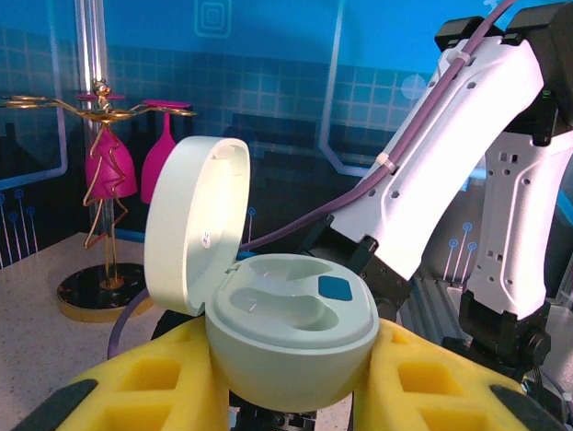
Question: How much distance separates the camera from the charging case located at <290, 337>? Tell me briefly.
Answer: The charging case located at <290, 337> lies at roughly 0.073 m from the camera.

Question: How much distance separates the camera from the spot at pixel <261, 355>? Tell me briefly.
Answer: The spot at pixel <261, 355> lies at roughly 0.072 m from the camera.

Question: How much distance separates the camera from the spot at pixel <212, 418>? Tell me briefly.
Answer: The spot at pixel <212, 418> lies at roughly 0.071 m from the camera.

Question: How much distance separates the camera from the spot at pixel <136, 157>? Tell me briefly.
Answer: The spot at pixel <136, 157> lies at roughly 0.810 m from the camera.

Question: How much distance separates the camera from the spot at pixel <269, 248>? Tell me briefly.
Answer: The spot at pixel <269, 248> lies at roughly 0.807 m from the camera.

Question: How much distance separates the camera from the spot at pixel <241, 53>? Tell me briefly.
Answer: The spot at pixel <241, 53> lies at roughly 0.699 m from the camera.

